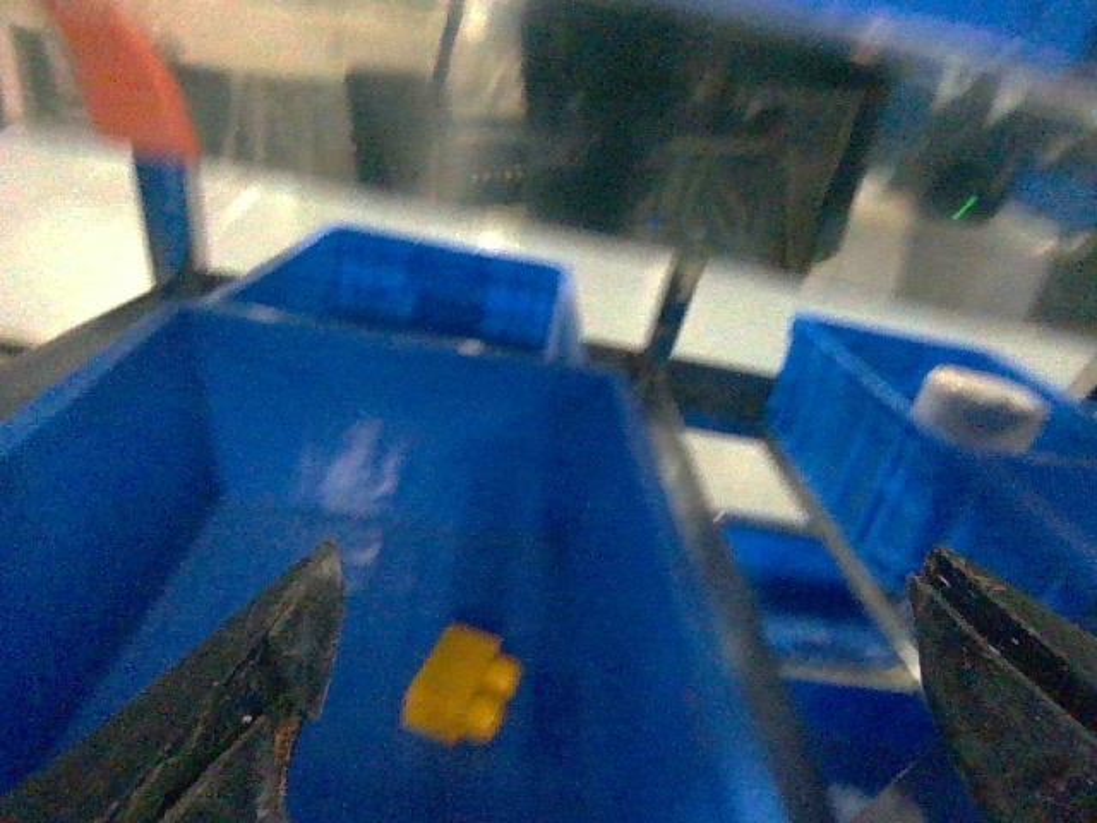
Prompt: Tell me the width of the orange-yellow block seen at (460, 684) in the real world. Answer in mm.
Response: 60 millimetres

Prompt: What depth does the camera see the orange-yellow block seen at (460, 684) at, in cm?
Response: 43.3 centimetres

